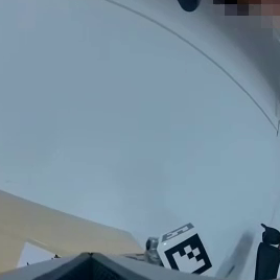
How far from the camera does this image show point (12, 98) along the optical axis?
0.63 m

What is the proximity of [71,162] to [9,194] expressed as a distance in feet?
1.18

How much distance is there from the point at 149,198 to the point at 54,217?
0.55m

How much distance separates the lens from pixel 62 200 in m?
0.69

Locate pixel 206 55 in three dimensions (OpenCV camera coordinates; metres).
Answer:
(0.512, -0.632, 1.184)

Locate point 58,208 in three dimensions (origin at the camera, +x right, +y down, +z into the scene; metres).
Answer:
(-0.408, 0.347, 0.676)

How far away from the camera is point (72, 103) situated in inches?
29.79

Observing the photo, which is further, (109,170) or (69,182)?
(109,170)

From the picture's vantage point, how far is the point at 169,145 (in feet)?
3.18

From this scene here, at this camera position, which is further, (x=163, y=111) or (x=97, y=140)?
(x=163, y=111)

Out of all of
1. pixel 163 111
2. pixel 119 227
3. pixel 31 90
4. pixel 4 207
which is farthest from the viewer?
pixel 163 111

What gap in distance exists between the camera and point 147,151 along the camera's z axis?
2.975 feet

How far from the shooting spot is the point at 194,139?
105.4 centimetres

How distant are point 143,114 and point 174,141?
250 mm

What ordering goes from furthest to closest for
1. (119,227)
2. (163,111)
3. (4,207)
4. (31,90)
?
1. (163,111)
2. (119,227)
3. (31,90)
4. (4,207)

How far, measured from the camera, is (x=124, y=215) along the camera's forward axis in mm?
828

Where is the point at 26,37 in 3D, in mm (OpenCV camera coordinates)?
(-565, -618, 683)

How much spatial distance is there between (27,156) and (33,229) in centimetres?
39.4

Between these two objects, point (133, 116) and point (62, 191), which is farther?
point (133, 116)

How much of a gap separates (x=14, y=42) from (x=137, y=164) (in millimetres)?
977

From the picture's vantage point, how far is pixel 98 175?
781 mm

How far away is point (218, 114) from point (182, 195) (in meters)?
0.63

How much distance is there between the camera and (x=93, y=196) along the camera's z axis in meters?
0.76
